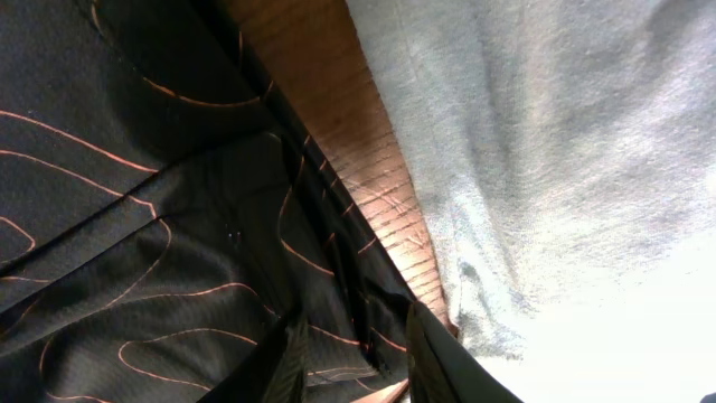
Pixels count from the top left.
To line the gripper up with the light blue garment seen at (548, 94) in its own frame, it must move 5.7 centimeters up.
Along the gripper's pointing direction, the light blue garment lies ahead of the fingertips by 2.3 centimeters.
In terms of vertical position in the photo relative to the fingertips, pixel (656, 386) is further down.
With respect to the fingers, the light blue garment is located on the right.
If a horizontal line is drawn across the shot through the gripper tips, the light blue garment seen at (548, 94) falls above it.
